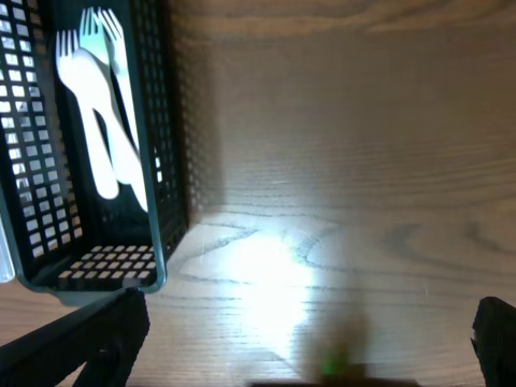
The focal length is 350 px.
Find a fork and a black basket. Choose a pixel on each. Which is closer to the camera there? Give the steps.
Fork: pixel (66, 39), depth ≈ 31.2 cm
Black basket: pixel (89, 245), depth ≈ 35.2 cm
Depths: 31.2 < 35.2
Closer: fork
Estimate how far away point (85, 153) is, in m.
0.338
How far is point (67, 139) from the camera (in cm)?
32.8
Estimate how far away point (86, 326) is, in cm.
7.4
